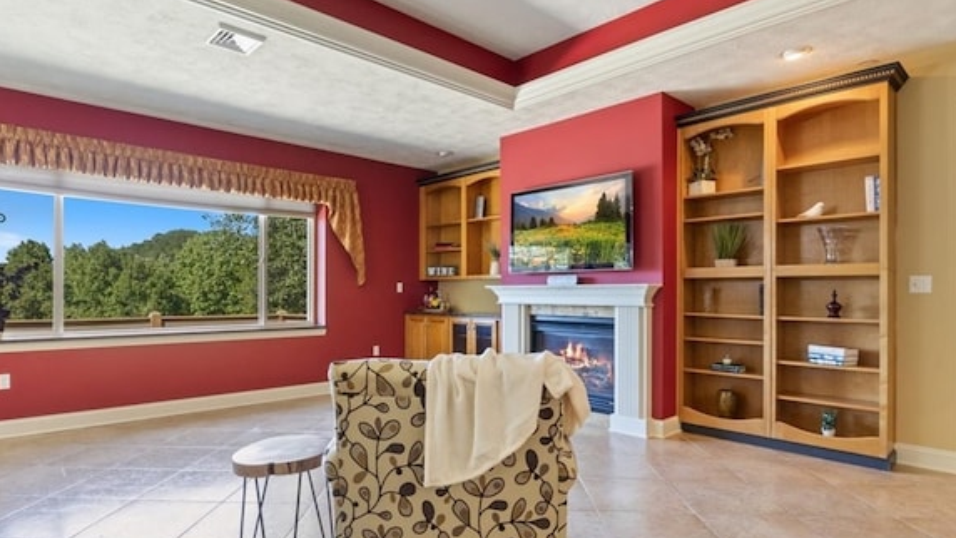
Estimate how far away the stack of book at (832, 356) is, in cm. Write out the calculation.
Edges: (806, 353), (859, 359)
Actual size ≈ 36.7 cm
Size in the image = √((859 − 806)² + (359 − 353)²) = 53 px
Focal length ≈ 520 px
Depth = focal length × actual size / size in the image = 520 × 36.7 / 53 = 360.1 cm
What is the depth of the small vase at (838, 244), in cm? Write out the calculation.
Edges: (816, 231), (856, 231)
Actual size ≈ 28.3 cm
Size in the image = 856 − 816 = 40 px
Depth = focal length × actual size / size in the image = 520 × 28.3 / 40 = 367.9 cm
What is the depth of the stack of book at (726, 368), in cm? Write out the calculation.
Edges: (711, 366), (746, 368)
Actual size ≈ 27.7 cm
Size in the image = √((746 − 711)² + (368 − 366)²) = 35 px
Depth = focal length × actual size / size in the image = 520 × 27.7 / 35 = 411.5 cm
